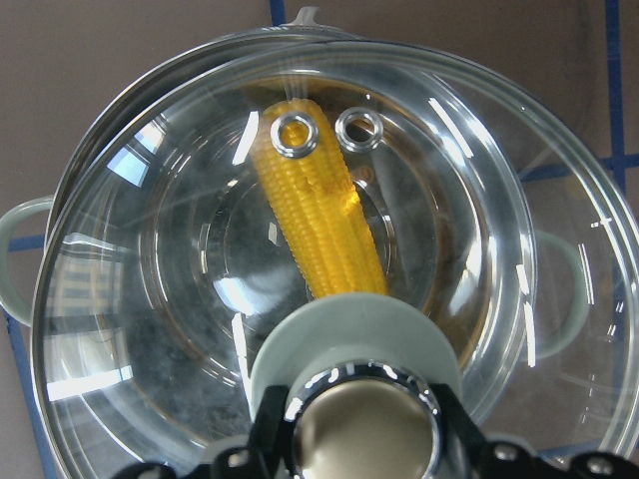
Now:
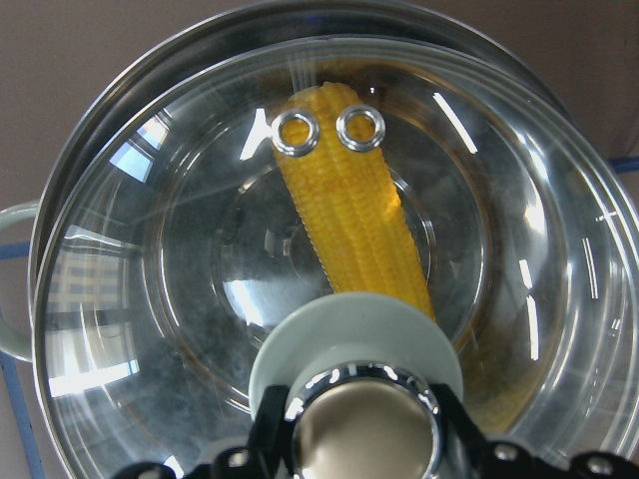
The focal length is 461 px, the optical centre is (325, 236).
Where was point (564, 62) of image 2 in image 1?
[515, 80]
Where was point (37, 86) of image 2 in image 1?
[49, 97]
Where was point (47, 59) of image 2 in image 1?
[59, 74]
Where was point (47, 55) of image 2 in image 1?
[59, 70]
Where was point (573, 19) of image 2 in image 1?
[522, 43]
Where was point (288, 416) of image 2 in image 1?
moved
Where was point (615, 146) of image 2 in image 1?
hidden
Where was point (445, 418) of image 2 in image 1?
on the gripper
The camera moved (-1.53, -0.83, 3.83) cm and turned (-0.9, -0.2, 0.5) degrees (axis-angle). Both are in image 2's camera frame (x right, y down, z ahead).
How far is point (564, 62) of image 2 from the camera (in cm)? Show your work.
Same point in image 1: (515, 80)
Lens distortion: small
Without the rotation = (515, 80) rotated by (0.9, 0.2, -0.5) degrees = (517, 70)
Shift in x = 517 − 564 = -47 px
Pixels from centre = 517 − 325 = 192 px
Depth = (focal length × move right − pixels from centre × move ahead) ÷ shift = (461 × (-1.53) − 192 × 3.83) ÷ (-47) = (-705.33 − 735.36) ÷ (-47) = -1440.69 ÷ (-47) = 30.7 cm
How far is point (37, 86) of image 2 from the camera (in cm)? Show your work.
Same point in image 1: (49, 97)
Lens distortion: small
Without the rotation = (49, 97) rotated by (0.9, 0.2, -0.5) degrees = (49, 92)
Shift in x = 49 − 37 = 12 px
Pixels from centre = 49 − 325 = -276 px
Depth = (focal length × move right − pixels from centre × move ahead) ÷ shift = (461 × (-1.53) − (-276) × 3.83) ÷ 12 = (-705.33 − (-1057.08)) ÷ 12 = 351.75 ÷ 12 = 29.3 cm
